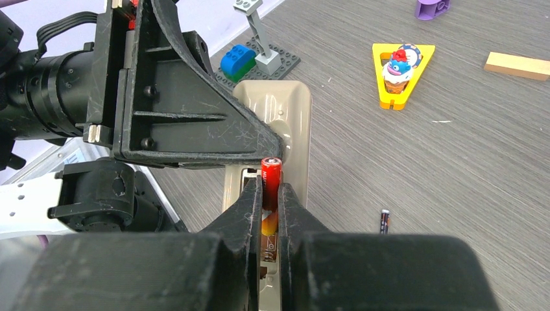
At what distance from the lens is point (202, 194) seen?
1.429ft

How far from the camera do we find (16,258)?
0.46 metres

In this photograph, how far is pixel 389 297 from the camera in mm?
30

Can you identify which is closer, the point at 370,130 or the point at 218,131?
the point at 218,131

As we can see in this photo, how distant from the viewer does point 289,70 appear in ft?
1.67

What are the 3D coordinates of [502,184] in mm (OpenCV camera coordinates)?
(275, 34, 338)

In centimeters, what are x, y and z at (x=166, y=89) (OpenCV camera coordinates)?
(-6.3, -3.9, 16.0)

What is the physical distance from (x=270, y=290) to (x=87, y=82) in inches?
6.22

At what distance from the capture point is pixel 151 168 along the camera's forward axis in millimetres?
487

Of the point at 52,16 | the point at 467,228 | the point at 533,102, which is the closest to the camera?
the point at 467,228

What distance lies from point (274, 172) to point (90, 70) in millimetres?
126

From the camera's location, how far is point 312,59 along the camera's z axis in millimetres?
516

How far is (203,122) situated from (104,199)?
8.61 inches

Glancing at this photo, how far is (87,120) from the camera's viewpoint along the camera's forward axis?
0.484ft

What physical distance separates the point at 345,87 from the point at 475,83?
189mm

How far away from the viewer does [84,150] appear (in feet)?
1.79

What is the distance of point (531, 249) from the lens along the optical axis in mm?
301

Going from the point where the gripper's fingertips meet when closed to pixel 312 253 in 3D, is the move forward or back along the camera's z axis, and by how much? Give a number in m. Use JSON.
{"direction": "back", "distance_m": 0.115}

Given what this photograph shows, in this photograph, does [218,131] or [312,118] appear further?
[312,118]

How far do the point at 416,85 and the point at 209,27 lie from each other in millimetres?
447

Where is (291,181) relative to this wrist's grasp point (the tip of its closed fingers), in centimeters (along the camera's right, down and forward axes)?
(1.1, -0.3, 0.5)

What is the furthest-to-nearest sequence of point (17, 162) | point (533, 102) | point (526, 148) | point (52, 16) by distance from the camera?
point (52, 16)
point (533, 102)
point (526, 148)
point (17, 162)

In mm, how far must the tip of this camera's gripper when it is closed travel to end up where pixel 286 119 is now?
39

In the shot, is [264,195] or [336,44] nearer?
[264,195]

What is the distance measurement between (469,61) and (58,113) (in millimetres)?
522

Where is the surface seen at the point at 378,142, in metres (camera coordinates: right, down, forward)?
(0.147, -0.021, 0.405)

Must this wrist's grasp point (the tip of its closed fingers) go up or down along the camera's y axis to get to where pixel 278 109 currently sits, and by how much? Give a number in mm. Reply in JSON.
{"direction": "up", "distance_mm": 44}
